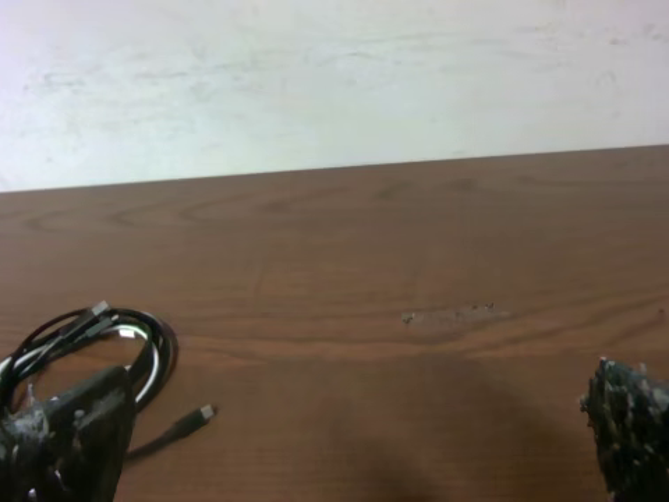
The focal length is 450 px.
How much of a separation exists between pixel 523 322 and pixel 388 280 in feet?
0.39

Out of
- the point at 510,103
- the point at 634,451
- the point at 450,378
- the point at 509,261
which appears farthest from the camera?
the point at 510,103

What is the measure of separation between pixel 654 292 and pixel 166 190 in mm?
569

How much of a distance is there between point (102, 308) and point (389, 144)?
392 mm

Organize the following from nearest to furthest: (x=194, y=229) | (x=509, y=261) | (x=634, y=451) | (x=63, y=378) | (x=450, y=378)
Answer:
(x=634, y=451)
(x=450, y=378)
(x=63, y=378)
(x=509, y=261)
(x=194, y=229)

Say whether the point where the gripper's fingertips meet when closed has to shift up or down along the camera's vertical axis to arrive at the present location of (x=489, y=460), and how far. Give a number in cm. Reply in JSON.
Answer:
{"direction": "down", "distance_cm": 8.3}

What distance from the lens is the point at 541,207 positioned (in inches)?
18.48

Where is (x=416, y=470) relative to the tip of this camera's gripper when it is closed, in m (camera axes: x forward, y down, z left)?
(0.156, 0.089, -0.042)

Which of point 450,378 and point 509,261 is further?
point 509,261

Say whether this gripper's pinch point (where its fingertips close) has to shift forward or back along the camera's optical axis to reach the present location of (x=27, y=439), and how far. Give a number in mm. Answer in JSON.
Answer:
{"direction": "back", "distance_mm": 23}

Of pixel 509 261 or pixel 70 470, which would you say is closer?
pixel 70 470

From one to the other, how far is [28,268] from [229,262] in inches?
8.85

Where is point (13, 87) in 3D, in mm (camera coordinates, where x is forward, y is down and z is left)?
(601, -214, 419)

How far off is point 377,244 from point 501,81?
0.28m

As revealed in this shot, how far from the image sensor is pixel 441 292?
0.38 metres

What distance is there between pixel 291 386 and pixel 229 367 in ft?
0.18

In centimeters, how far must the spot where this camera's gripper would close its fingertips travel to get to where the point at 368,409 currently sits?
20.6

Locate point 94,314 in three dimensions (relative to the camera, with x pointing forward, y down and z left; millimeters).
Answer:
(379, 52, 197)

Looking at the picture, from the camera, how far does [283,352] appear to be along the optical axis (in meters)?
0.34

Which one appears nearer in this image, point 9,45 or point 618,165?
point 618,165

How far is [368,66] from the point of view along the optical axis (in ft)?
1.80

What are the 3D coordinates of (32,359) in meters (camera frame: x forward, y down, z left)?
(0.356, 0.083, 0.232)

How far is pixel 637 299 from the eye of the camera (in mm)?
339

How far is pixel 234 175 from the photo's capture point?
25.23 inches

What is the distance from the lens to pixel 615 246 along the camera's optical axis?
39.8 cm

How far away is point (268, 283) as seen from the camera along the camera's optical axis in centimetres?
41.6

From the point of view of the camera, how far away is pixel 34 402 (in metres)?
0.33
